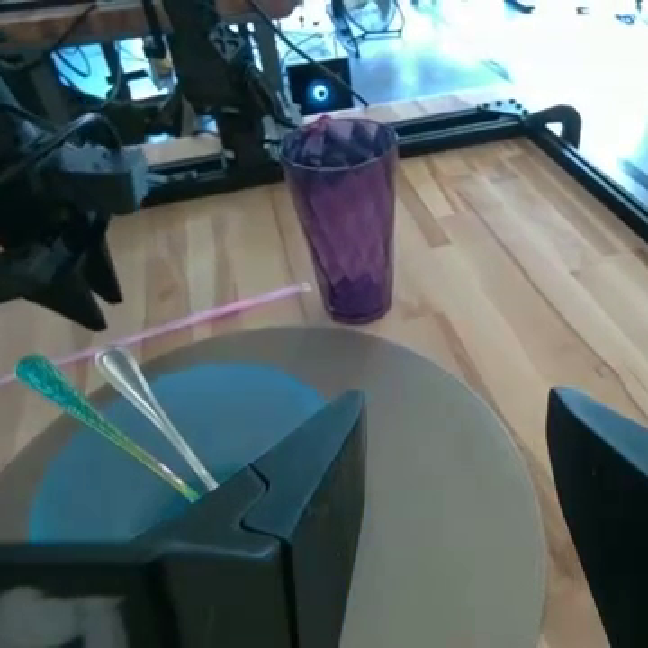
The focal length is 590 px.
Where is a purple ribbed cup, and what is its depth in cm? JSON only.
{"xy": [339, 152], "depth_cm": 47.3}
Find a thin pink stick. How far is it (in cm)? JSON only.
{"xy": [243, 305], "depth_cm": 54.7}
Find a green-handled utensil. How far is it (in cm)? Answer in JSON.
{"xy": [35, 371], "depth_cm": 35.3}
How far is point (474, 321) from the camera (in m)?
0.516
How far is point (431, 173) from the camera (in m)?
0.720
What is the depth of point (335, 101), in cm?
227.4
